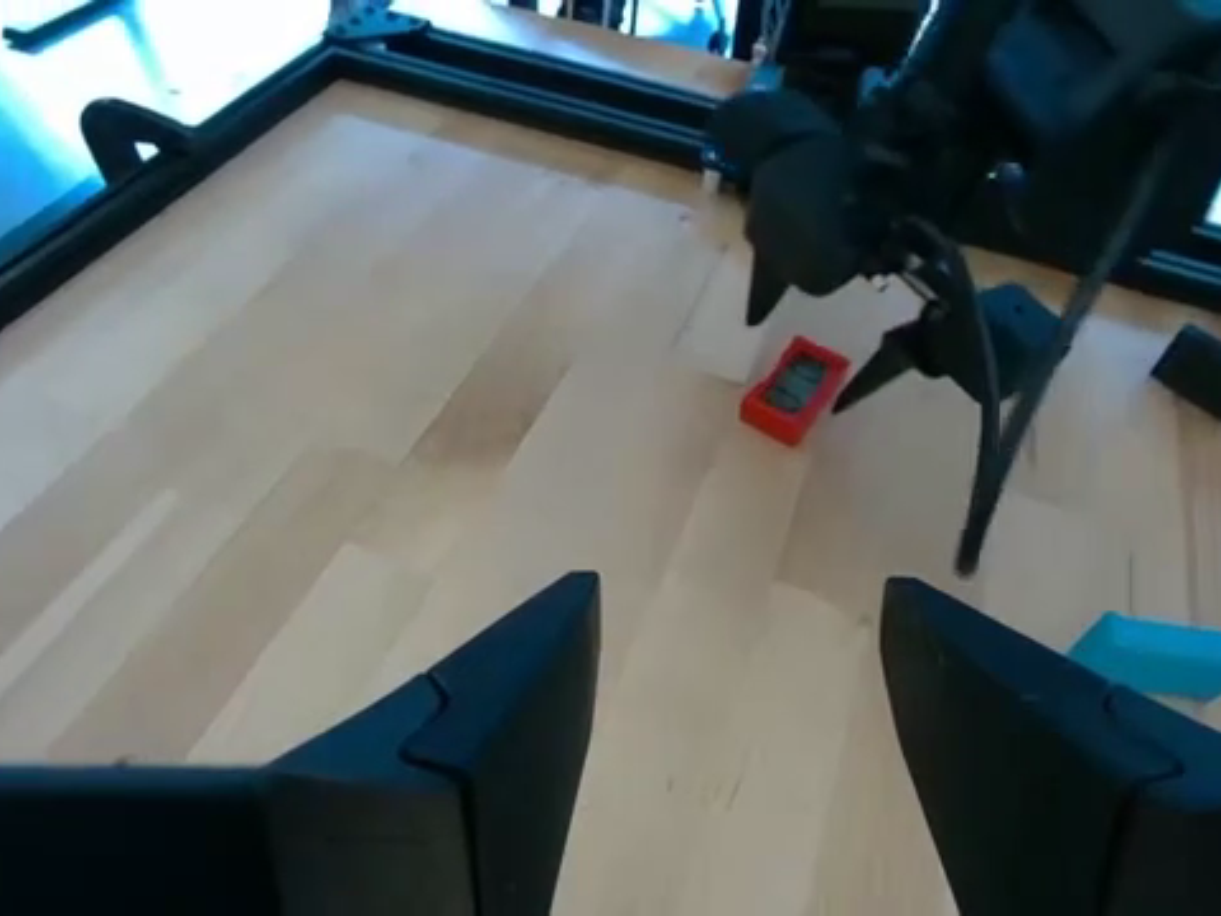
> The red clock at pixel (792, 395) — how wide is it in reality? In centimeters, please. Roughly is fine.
4 cm.
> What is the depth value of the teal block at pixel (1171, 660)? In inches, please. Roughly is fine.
13 in.
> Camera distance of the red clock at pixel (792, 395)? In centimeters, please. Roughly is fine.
44 cm.
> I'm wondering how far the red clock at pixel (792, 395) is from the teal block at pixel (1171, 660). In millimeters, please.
209 mm.
